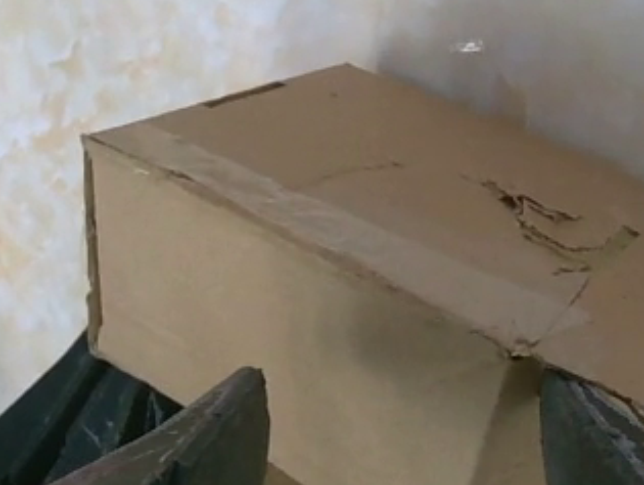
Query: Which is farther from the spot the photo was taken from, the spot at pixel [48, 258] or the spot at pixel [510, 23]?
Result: The spot at pixel [48, 258].
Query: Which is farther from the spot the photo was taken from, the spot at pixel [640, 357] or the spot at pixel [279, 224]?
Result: The spot at pixel [279, 224].
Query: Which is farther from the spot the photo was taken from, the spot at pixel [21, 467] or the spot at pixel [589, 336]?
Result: The spot at pixel [21, 467].
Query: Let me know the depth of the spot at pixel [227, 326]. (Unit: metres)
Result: 0.177 m.
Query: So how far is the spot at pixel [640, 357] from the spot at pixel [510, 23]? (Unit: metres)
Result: 0.121 m.
